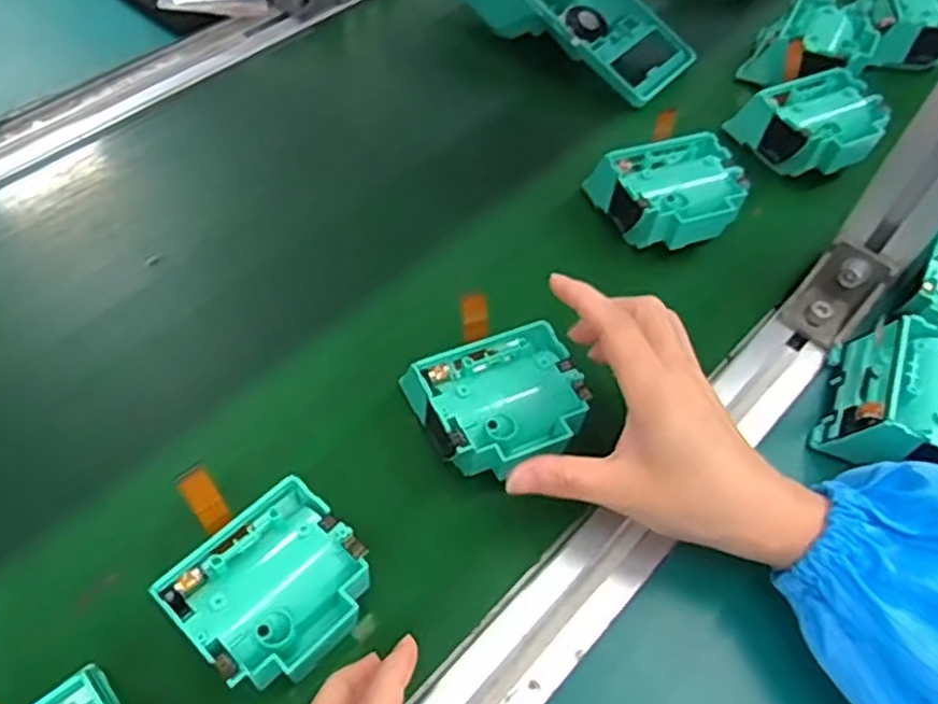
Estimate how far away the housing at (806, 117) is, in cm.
50.0
